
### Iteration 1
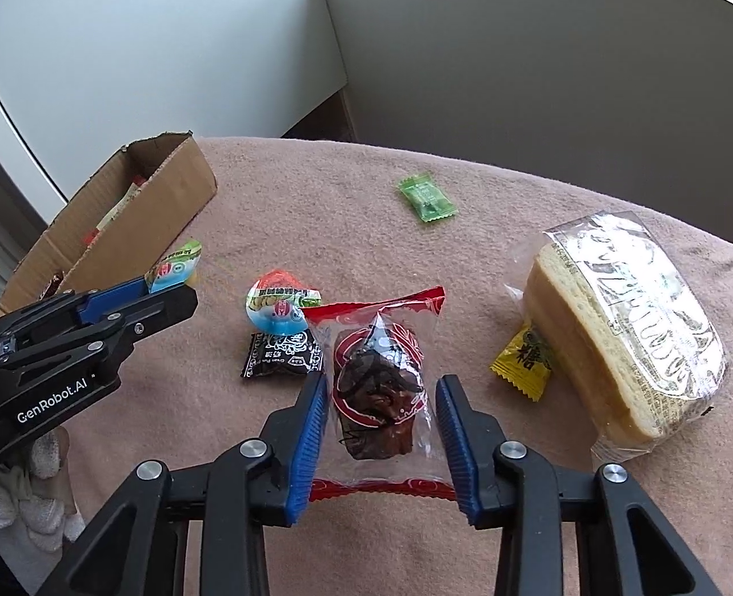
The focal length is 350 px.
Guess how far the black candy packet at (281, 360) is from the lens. 18.0 cm

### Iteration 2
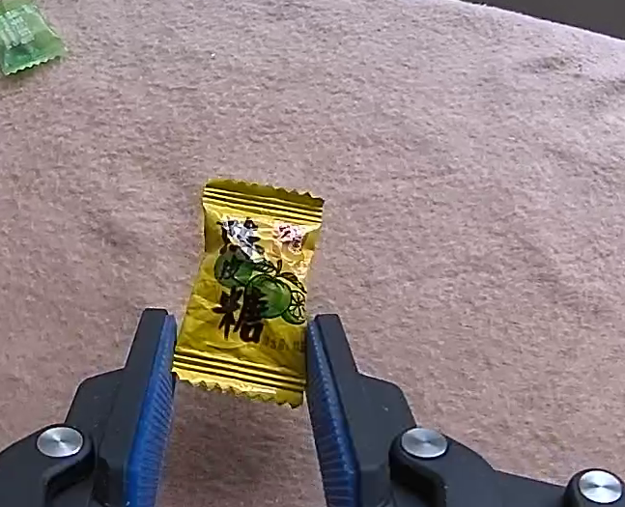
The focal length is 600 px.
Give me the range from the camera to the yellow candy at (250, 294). 12.4 cm
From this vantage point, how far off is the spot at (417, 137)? 18.3 cm
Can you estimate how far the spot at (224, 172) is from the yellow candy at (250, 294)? 6.0 cm

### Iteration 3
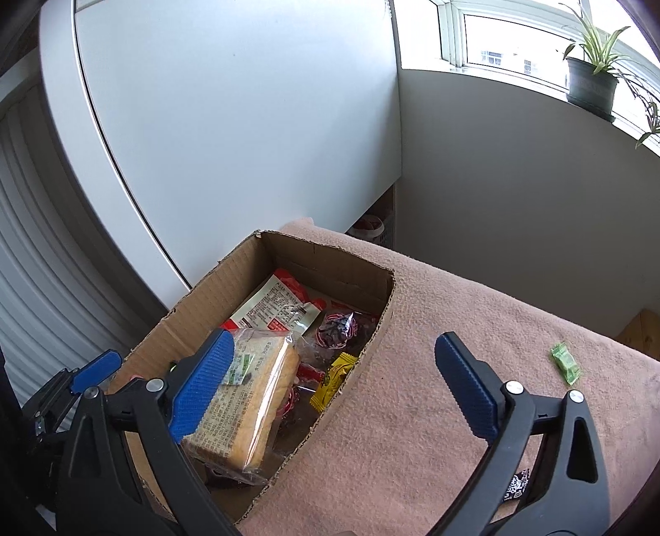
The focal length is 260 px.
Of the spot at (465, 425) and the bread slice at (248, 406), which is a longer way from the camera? The spot at (465, 425)
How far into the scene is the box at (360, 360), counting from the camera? 16.1 cm
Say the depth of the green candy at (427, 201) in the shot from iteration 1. 23.0 cm
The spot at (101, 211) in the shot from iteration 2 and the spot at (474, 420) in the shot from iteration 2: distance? 11.8 cm
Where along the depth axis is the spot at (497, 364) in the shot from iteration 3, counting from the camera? 19.1 cm
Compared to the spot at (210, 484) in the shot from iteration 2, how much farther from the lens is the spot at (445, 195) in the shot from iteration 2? 4.2 cm
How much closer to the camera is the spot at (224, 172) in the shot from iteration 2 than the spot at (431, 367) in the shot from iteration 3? 3.2 cm
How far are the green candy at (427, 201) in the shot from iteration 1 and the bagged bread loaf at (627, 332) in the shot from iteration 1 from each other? 15.5 cm
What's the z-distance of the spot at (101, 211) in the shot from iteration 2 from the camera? 16.5 cm
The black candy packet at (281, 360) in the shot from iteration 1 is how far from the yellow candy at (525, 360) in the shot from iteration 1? 12.3 cm
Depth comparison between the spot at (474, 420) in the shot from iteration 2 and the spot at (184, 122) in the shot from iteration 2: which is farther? The spot at (184, 122) in the shot from iteration 2
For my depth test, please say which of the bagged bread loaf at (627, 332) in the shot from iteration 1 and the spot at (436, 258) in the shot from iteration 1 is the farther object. The spot at (436, 258) in the shot from iteration 1
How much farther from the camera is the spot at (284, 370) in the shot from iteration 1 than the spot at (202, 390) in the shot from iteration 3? 10.3 cm
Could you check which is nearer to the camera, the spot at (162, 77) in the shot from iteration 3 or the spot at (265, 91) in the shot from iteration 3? The spot at (162, 77) in the shot from iteration 3
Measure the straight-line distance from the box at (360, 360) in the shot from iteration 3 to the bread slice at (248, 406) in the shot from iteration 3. 7.9 cm
